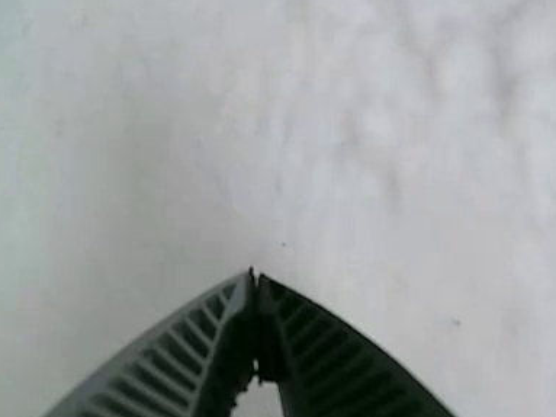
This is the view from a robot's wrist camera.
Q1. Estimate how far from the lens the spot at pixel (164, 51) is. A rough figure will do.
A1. approximately 21cm

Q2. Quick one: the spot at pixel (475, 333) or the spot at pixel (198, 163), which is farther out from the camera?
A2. the spot at pixel (198, 163)

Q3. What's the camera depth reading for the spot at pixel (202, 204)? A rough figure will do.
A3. approximately 19cm

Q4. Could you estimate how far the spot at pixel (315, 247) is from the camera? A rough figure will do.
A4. approximately 18cm

